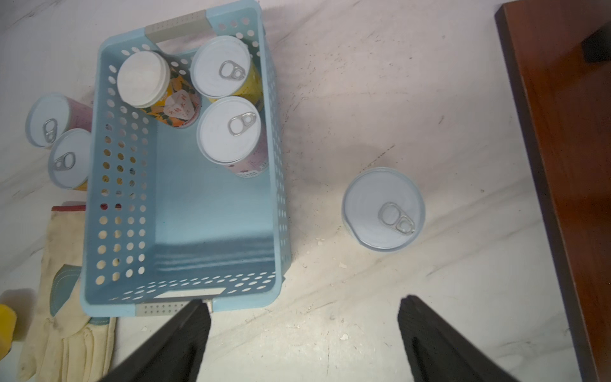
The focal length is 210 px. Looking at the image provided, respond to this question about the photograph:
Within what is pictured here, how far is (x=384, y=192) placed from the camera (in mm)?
205

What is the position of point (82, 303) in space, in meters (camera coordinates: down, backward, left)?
(0.109, -0.213, 0.219)

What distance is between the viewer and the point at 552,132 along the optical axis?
0.752ft

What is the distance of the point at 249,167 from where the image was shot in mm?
256

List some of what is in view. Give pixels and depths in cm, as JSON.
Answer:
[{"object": "table", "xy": [363, 83], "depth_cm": 28.8}, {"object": "basket", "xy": [204, 215], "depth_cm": 29.5}]

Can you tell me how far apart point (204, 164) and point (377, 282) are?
0.885 feet

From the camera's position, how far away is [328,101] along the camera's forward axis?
0.29 m

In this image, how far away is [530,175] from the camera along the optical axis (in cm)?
24.0

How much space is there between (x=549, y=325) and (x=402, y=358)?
149 millimetres

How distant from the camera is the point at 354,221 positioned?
0.21 m

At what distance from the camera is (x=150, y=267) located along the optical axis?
288mm

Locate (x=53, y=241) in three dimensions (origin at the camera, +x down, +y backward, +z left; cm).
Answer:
(7.7, -31.9, 37.1)

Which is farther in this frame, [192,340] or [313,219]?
[313,219]

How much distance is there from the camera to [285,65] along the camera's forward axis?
1.017 ft

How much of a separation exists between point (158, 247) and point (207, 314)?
250mm

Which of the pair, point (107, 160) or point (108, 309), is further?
point (107, 160)

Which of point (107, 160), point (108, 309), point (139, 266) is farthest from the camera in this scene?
point (139, 266)

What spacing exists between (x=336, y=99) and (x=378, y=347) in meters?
0.28
